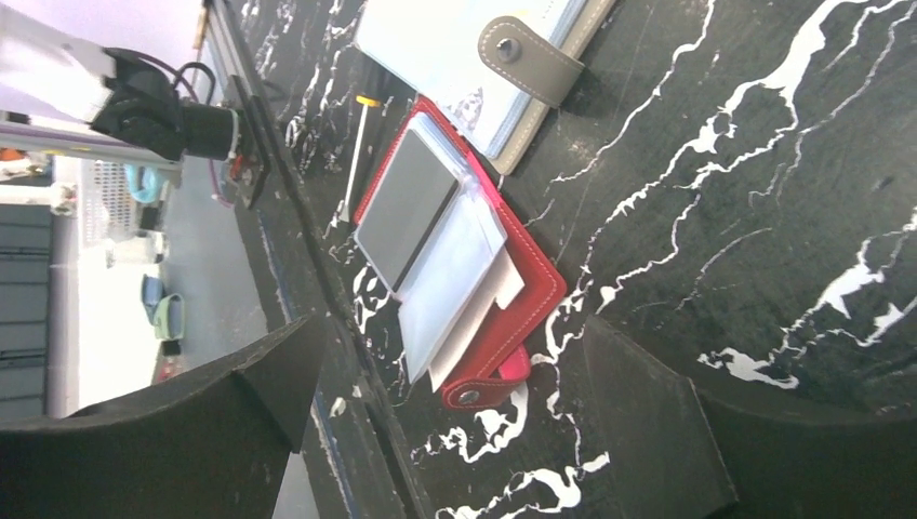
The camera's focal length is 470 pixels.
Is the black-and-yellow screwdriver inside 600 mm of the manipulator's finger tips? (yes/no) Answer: Yes
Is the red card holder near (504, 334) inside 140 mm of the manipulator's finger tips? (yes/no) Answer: Yes
